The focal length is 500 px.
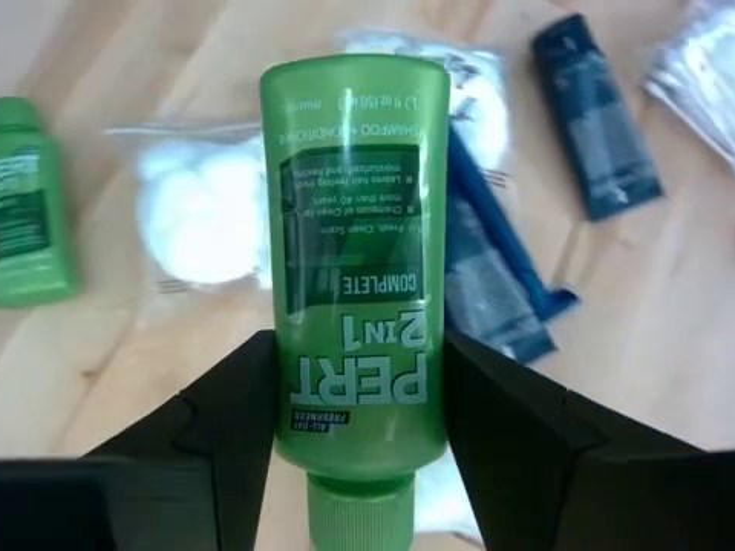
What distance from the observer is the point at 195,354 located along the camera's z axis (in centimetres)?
22.7

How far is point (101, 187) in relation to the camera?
0.237m

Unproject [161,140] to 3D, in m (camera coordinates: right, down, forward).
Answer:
(-0.106, -0.070, 0.246)

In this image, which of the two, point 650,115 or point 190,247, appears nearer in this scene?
point 190,247

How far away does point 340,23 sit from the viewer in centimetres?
27.5

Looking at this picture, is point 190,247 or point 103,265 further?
point 103,265

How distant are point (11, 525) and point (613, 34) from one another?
34.9 centimetres

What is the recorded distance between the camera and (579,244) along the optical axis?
0.872ft

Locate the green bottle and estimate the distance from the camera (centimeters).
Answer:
(357, 262), 8.6 centimeters

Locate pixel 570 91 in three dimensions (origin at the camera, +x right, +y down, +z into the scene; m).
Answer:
(0.102, -0.094, 0.263)

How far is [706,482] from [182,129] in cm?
25.7

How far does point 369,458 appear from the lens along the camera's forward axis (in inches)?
3.44

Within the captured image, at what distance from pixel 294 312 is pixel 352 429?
0.023 metres

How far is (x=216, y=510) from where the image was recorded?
0.060 metres

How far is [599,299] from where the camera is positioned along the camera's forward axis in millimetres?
261

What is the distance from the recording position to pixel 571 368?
251 mm

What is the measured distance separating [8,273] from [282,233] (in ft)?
0.583

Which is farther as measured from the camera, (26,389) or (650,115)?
(650,115)
